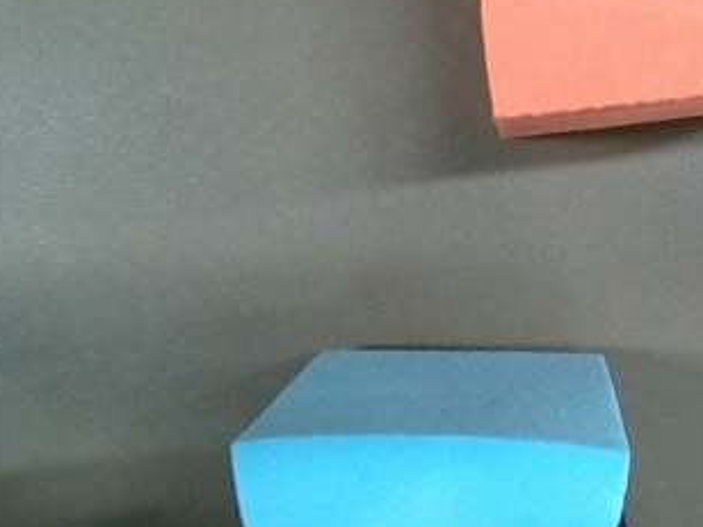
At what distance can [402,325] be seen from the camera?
7.83 inches

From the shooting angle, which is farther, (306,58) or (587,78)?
(306,58)

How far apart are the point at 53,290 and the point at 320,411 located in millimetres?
91

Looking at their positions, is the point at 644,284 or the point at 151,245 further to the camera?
the point at 151,245

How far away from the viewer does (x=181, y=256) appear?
0.680ft

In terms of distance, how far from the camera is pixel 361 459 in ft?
0.44

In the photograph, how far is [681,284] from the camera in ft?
0.61

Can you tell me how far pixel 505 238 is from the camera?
0.19 metres

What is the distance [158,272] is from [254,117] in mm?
41

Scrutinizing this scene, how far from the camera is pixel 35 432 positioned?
0.716 feet

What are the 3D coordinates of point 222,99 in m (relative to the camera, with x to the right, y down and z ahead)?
(-0.028, -0.037, 0.202)

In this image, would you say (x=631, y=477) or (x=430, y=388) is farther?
(x=631, y=477)

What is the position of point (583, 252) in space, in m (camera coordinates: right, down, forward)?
(0.051, -0.002, 0.190)

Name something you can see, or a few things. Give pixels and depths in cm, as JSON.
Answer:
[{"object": "light blue cube", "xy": [430, 466], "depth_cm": 13.3}]

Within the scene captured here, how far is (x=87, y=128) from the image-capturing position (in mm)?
209

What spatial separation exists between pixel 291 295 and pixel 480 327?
4.3cm

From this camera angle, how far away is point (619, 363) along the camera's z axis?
0.625 feet
